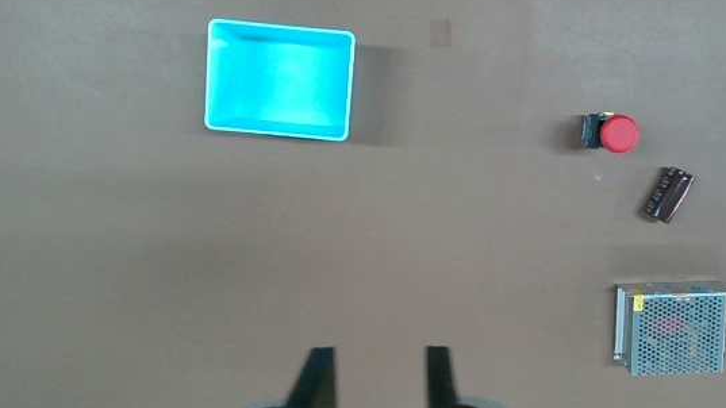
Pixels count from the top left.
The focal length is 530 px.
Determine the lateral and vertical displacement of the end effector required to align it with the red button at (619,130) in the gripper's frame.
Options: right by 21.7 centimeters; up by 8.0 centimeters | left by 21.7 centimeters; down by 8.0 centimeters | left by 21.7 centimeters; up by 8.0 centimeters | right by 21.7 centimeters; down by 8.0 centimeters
right by 21.7 centimeters; up by 8.0 centimeters
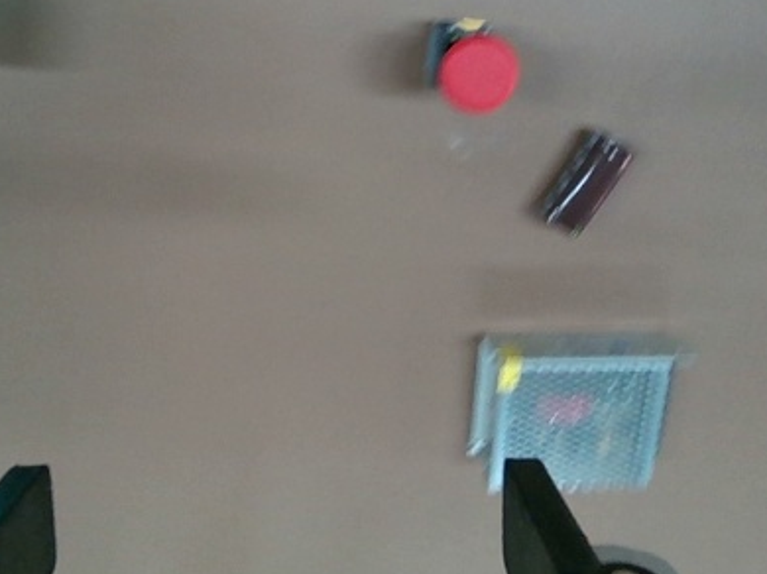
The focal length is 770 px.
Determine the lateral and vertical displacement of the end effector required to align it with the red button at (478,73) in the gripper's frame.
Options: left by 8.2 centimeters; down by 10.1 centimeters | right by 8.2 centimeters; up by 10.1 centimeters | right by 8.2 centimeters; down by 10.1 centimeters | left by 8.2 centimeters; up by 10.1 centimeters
right by 8.2 centimeters; up by 10.1 centimeters
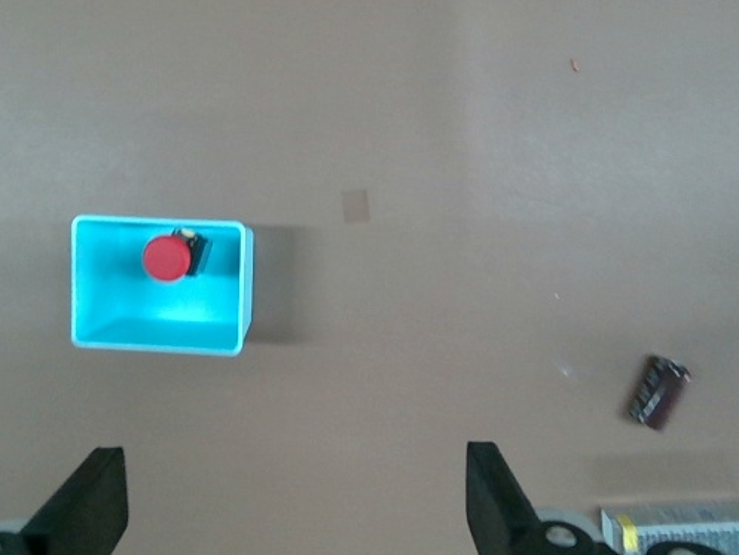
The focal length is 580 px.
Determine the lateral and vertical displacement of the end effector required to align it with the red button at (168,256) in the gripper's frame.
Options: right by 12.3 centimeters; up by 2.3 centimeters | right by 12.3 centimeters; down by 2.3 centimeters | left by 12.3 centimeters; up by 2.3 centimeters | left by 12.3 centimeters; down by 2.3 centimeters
left by 12.3 centimeters; up by 2.3 centimeters
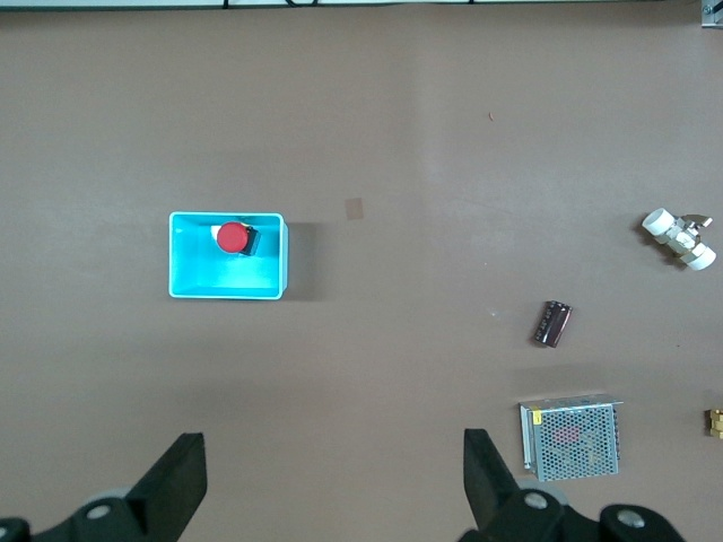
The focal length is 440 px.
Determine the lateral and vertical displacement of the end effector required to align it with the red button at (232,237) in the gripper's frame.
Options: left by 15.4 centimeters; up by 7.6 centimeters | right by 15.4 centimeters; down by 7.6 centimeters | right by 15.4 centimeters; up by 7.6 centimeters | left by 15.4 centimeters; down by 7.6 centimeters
left by 15.4 centimeters; up by 7.6 centimeters
